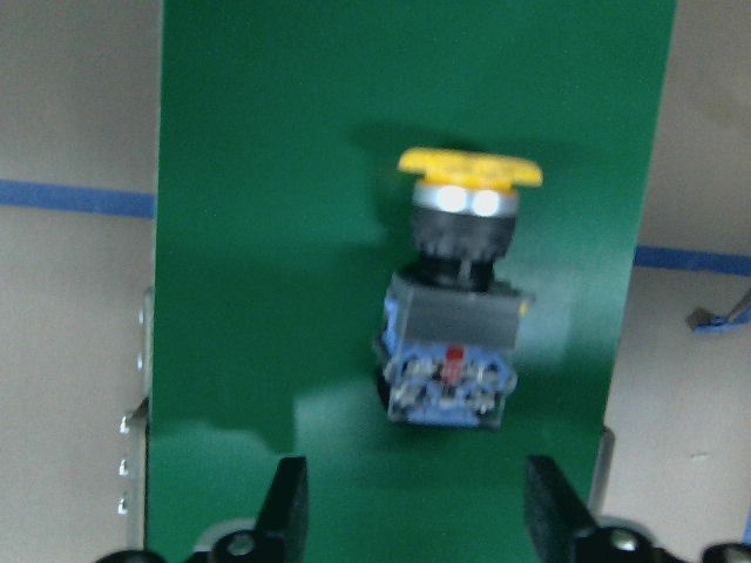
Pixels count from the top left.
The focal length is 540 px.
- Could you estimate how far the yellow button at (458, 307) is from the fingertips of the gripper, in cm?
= 5.5
